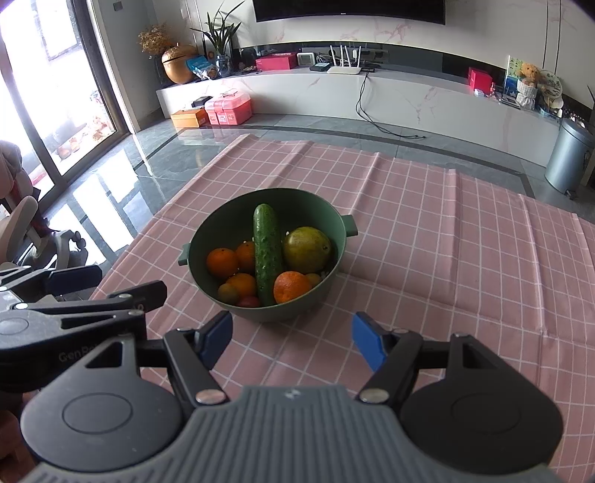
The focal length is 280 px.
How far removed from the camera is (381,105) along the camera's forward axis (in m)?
1.456

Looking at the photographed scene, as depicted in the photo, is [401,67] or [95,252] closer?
[95,252]

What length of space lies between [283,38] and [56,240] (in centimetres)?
190.5

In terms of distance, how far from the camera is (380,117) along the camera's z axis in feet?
4.987

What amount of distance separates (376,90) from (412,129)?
0.319 meters

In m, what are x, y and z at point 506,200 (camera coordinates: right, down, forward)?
(0.438, -0.104, 0.446)

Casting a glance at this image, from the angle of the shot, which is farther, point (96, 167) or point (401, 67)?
point (96, 167)

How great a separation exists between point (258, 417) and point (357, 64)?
6.222ft

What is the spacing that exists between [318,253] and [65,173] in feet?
8.079

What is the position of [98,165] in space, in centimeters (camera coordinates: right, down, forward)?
(-164.7, -71.6, 184.5)

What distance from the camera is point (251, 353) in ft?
1.073

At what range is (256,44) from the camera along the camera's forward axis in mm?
1647

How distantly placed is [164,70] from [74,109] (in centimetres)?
86.6

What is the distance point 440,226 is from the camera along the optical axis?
423 millimetres

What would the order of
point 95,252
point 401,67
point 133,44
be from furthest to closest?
point 133,44, point 401,67, point 95,252

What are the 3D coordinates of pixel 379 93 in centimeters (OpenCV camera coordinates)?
(50.2, -92.5, 140.6)

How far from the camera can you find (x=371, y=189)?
50.2cm

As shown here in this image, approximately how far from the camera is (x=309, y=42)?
1515 millimetres

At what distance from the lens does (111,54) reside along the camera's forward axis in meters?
1.526

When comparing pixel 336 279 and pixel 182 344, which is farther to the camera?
pixel 336 279

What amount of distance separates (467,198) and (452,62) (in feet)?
4.939

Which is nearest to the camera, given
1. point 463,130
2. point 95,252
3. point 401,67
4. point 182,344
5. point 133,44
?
point 182,344

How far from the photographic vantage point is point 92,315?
0.322ft
